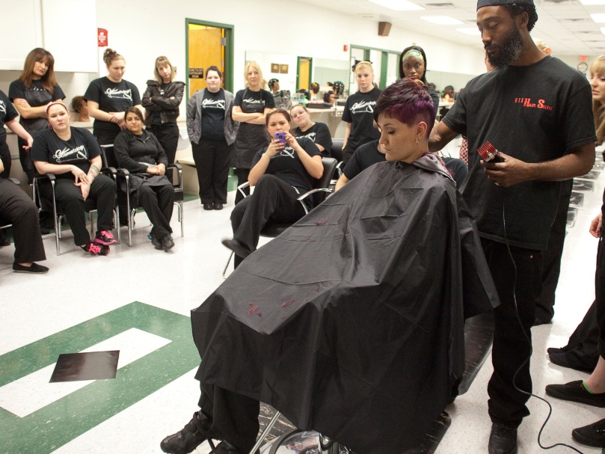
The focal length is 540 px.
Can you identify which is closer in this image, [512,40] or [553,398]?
[512,40]

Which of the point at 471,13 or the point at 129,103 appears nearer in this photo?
the point at 129,103

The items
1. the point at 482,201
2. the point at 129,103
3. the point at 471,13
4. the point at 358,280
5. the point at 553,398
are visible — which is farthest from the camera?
the point at 471,13

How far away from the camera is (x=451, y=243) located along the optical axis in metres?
1.53

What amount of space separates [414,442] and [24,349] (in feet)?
6.65

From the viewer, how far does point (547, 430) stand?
2072 millimetres

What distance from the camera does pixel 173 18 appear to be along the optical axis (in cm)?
717

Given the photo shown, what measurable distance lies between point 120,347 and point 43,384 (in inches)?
15.9

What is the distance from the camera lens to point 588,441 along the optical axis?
1.95 meters

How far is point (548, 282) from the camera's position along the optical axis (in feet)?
9.23

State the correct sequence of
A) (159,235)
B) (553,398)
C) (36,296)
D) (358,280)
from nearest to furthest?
(358,280)
(553,398)
(36,296)
(159,235)

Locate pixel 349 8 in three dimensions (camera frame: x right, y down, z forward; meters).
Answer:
(0.88, -4.09, 9.95)

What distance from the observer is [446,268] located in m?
1.53

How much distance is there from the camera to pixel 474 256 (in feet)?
5.11

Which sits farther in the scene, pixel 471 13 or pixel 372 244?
pixel 471 13

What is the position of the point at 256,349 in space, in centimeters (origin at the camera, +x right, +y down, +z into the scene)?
(-12, 33, 145)

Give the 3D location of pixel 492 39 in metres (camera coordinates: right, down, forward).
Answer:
(0.57, -0.56, 1.59)

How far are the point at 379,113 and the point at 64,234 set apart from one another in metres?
3.72

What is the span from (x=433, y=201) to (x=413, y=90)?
35cm

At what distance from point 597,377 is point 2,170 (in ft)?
12.6

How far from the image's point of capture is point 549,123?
161 centimetres

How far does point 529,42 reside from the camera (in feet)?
5.34

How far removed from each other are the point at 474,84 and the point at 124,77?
19.1 feet
